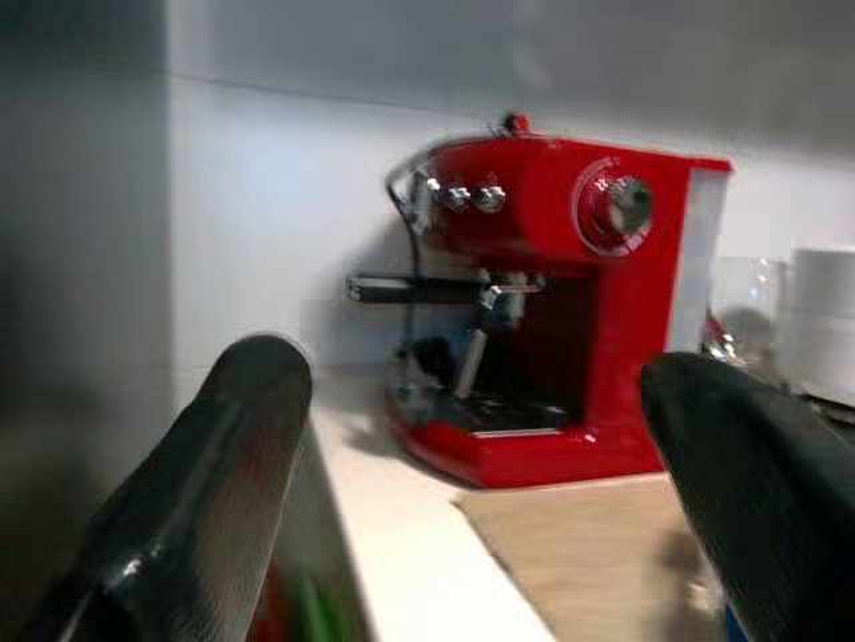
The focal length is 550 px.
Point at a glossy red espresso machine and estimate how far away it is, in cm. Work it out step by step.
Pixel: (585, 240)
Edge pixels: (485, 485), (562, 138)
Apparent size = sqrt((562 - 485)**2 + (485 - 138)**2) = 355 px
Physical size ~ 26.4 cm
Depth = focal length * physical size / apparent size = 550 * 26.4 / 355 = 40.9 cm
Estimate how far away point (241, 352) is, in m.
0.091
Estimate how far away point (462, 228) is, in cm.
43.5
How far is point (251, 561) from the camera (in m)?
0.072
